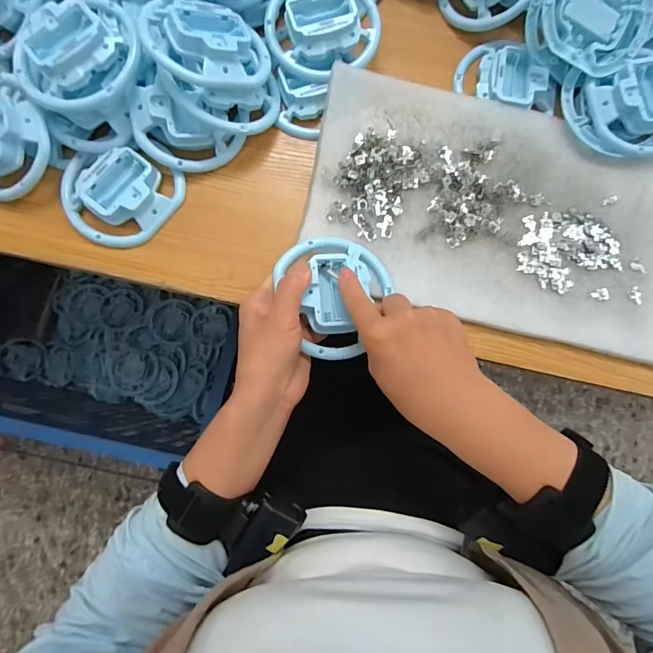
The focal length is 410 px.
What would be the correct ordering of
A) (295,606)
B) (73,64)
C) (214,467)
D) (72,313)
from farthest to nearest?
(72,313) > (73,64) > (214,467) > (295,606)

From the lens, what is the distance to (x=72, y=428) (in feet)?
2.412

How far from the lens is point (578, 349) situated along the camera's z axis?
0.346m

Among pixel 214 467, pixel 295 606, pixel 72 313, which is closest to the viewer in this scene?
pixel 295 606

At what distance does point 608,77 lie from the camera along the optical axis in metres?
0.362

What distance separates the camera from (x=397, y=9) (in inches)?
16.15

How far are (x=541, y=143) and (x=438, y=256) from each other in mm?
150

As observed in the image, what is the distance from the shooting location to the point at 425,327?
0.267m

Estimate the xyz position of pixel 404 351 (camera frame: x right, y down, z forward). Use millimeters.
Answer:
(51, 16, 268)

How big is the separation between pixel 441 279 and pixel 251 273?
0.548ft

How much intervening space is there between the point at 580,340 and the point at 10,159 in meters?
0.505

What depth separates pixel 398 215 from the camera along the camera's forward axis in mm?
366

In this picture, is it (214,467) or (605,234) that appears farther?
(605,234)

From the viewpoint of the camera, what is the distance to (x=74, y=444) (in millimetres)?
741

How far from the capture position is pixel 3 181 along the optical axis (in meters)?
0.370

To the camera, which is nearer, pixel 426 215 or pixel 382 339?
pixel 382 339

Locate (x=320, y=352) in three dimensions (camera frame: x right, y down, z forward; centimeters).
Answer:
(-0.4, 2.0, 33.1)

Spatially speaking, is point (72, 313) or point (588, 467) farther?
point (72, 313)

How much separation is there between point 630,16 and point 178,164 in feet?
1.387

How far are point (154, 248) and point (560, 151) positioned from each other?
0.386 meters

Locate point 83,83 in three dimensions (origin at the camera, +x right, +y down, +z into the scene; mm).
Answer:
(-194, -196, 339)

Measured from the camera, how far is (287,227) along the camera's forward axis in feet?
1.211

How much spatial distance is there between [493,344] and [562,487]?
138 millimetres
